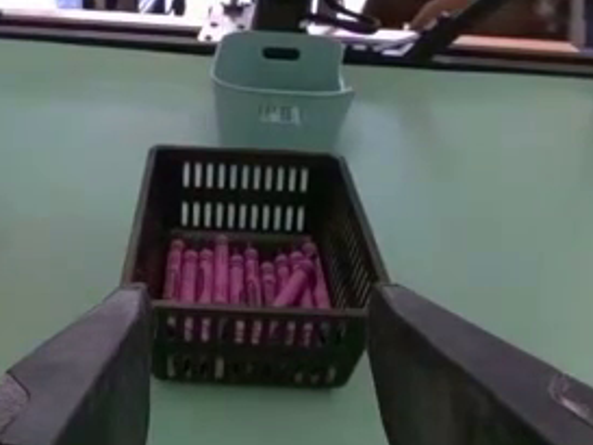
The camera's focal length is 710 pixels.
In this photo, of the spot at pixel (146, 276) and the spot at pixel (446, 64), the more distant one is the spot at pixel (446, 64).
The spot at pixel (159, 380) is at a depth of 30.8 centimetres.
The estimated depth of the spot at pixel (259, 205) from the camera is 40.8 centimetres.
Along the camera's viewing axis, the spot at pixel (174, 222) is 40.2 centimetres out.
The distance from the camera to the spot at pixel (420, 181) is 52.2 centimetres.
